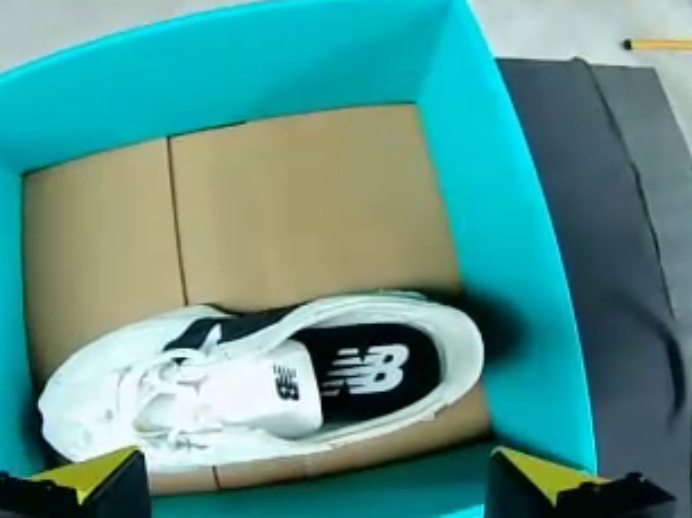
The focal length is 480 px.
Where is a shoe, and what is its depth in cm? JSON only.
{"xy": [197, 387], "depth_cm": 25.6}
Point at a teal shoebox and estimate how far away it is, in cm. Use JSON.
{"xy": [326, 53], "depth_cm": 29.6}
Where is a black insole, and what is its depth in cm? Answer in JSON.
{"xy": [378, 369], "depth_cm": 28.8}
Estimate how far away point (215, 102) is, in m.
0.332
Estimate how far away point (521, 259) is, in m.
0.257
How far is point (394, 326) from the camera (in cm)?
28.9
